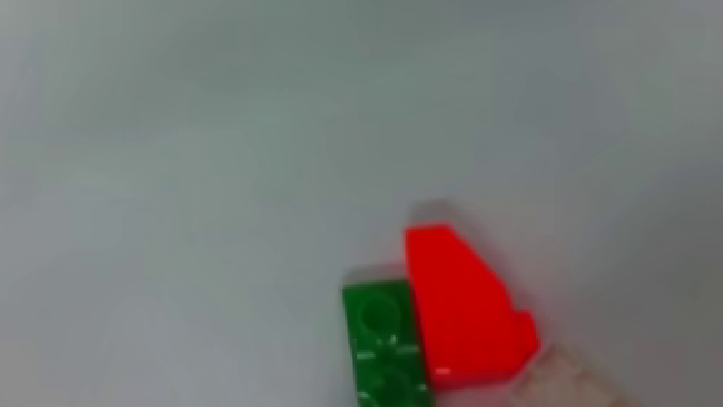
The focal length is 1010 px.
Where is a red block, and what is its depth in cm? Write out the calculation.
Location: (477, 341)
Edges: (460, 238), (488, 382)
Size in the image = √((488 - 460)² + (382 - 238)²) = 147 px
Physical size ≈ 3.0 cm
Distance from the camera = focal length · physical size / size in the image = 1010 · 3.0 / 147 = 20.6 cm
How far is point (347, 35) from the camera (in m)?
0.26
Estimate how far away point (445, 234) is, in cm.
21.7
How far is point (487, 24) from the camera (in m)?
0.25
